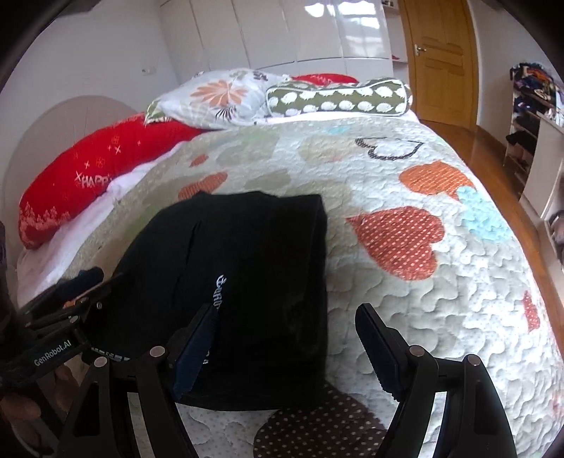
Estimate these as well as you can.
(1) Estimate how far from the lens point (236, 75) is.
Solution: ~59.0 centimeters
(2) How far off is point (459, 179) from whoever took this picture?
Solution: ~20.1 centimeters
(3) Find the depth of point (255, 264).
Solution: ~14.1 centimeters
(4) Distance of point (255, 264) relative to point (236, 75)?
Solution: ~79.9 centimeters
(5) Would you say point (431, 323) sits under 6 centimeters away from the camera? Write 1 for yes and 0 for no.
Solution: 0
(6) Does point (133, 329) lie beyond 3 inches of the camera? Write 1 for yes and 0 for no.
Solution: 1
